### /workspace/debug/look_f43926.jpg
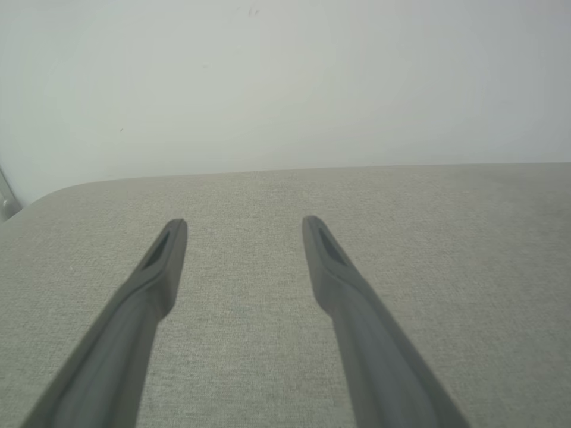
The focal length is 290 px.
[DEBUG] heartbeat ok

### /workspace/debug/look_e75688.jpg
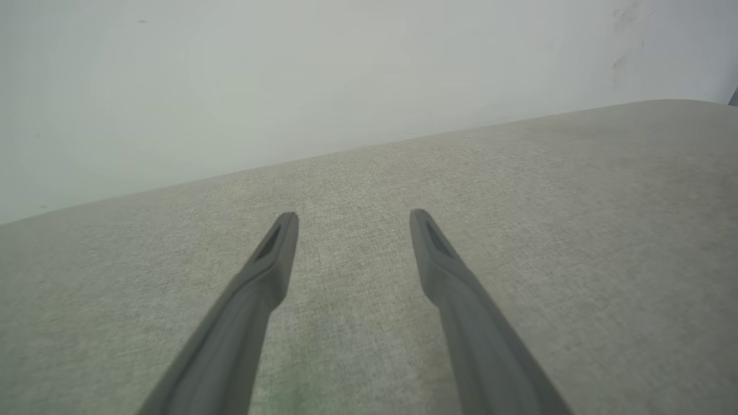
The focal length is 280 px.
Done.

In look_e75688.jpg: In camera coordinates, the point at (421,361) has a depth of 4.5 inches.
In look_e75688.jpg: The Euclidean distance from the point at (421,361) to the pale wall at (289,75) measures 17.1 inches.
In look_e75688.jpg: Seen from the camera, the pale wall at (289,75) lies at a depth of 17.0 inches.
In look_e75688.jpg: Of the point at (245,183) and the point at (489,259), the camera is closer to the point at (489,259).
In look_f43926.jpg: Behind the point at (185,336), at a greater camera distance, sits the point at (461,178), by 9.0 inches.
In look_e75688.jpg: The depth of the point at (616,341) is 4.5 inches.
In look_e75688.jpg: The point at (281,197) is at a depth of 9.3 inches.
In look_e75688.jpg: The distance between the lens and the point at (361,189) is 9.2 inches.
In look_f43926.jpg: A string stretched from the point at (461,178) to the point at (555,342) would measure 11.0 inches.
